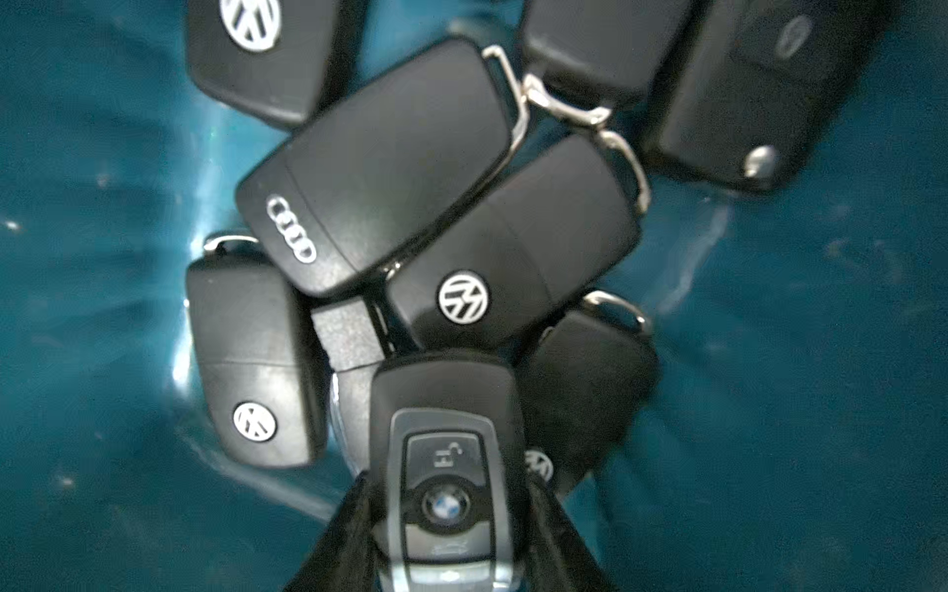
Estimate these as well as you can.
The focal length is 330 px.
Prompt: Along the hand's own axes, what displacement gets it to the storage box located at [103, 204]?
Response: left by 8.9 cm / up by 7.1 cm / forward by 1.9 cm

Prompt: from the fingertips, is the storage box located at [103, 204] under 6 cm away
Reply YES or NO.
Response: NO

